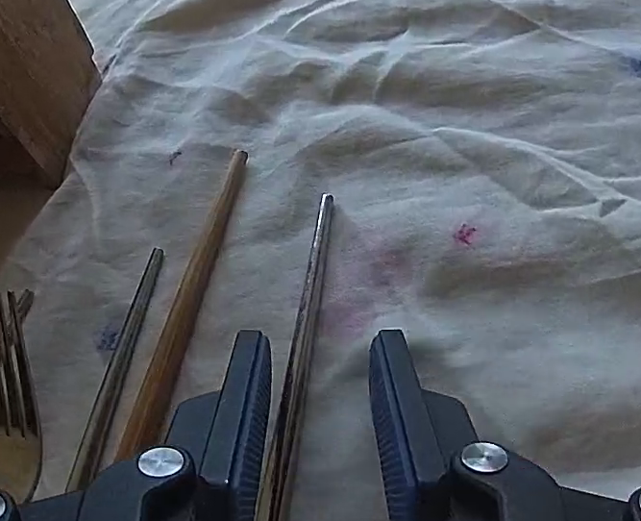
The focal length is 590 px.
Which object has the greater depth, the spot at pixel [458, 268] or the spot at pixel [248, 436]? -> the spot at pixel [458, 268]
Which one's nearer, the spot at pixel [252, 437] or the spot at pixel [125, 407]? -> the spot at pixel [252, 437]
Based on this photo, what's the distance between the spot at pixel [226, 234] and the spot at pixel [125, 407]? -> 54mm
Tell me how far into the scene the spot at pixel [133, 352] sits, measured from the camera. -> 147mm
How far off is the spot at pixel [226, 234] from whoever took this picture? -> 159mm
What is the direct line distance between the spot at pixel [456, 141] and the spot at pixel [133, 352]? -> 102mm
